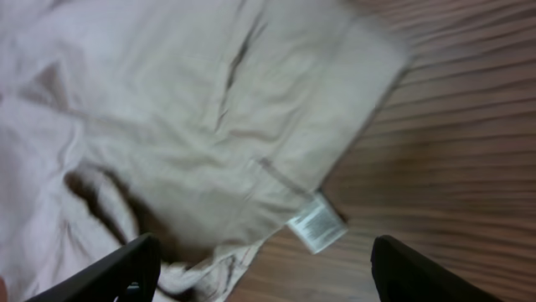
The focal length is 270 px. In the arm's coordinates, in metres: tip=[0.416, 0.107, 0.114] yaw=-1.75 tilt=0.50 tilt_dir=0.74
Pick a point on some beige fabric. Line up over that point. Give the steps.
Beige fabric: pixel (193, 103)
Going straight down, the gripper lands at: (331, 177)
Gap right in the picture ≈ -0.127 m
Gap up in the picture ≈ 0.055 m
Picture right, in the arm's axes = (cos(yaw), sin(yaw)) = (cos(-1.75), sin(-1.75)) = (-0.178, -0.984)
Picture up, in the arm's axes = (-sin(yaw), cos(yaw)) = (0.984, -0.178)
Move = gap right × picture right + gap up × picture up = -0.127 × (-0.178, -0.984) + 0.055 × (0.984, -0.178) = (0.077, 0.115) m
Goal = tip + move = (0.416, 0.107) + (0.077, 0.115) = (0.493, 0.222) m
Distance to move = √(0.077² + 0.115²) = 0.138 m
Lined up before moving (within 0.02 m)? 0.138 ≥ 0.02, so no
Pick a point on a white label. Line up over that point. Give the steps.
White label: pixel (319, 226)
Going straight down, the gripper lands at: (331, 177)
Gap right in the picture ≈ -0.008 m
Gap up in the picture ≈ -0.041 m
Picture right, in the arm's axes = (cos(yaw), sin(yaw)) = (cos(-1.75), sin(-1.75)) = (-0.178, -0.984)
Picture up, in the arm's axes = (-sin(yaw), cos(yaw)) = (0.984, -0.178)
Move = gap right × picture right + gap up × picture up = -0.008 × (-0.178, -0.984) + (-0.041) × (0.984, -0.178) = (-0.039, 0.015) m
Goal = tip + move = (0.416, 0.107) + (-0.039, 0.015) = (0.377, 0.122) m
Distance to move = √((-0.039)² + 0.015²) = 0.042 m
Lined up before moving (within 0.02 m)? 0.042 ≥ 0.02, so no
